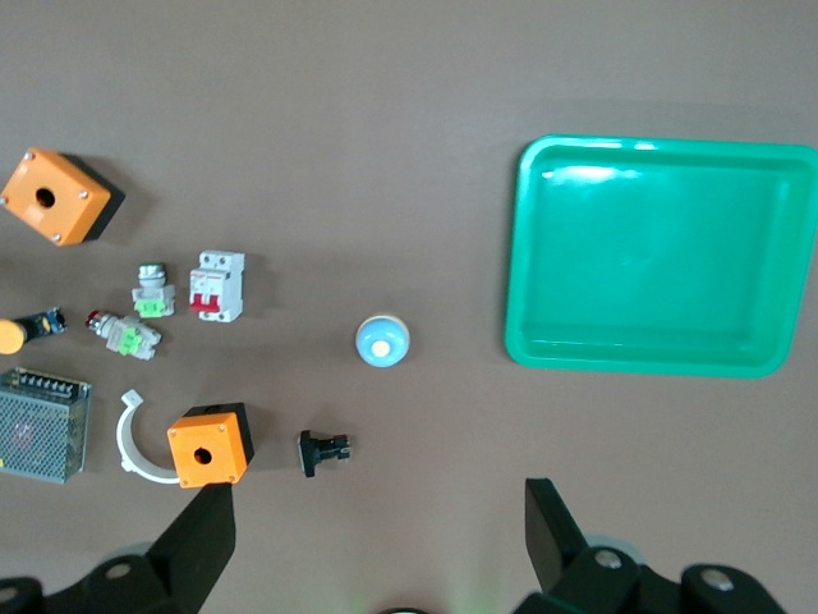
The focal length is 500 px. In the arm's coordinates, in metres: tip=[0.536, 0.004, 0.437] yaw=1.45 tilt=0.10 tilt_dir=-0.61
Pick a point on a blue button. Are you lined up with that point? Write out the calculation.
Blue button: pixel (381, 339)
Where the gripper would land: (415, 284)
Error right in the image ≈ -0.039 m
Error up in the image ≈ -0.058 m
Image right, in the arm's axes = (cos(yaw), sin(yaw)) = (cos(1.45), sin(1.45)) = (0.121, 0.993)
Image up, in the arm's axes = (-sin(yaw), cos(yaw)) = (-0.993, 0.121)
Move = error right · image right + error up · image up = -0.039 · (0.121, 0.993) + (-0.058) · (-0.993, 0.121) = (0.053, -0.046) m
Target = tip + move = (0.536, 0.004) + (0.053, -0.046) = (0.589, -0.042) m
Length of the move = √(0.053² + (-0.046)²) = 0.070 m
Lined up (within 0.02 m)? 0.070 ≥ 0.02, so no
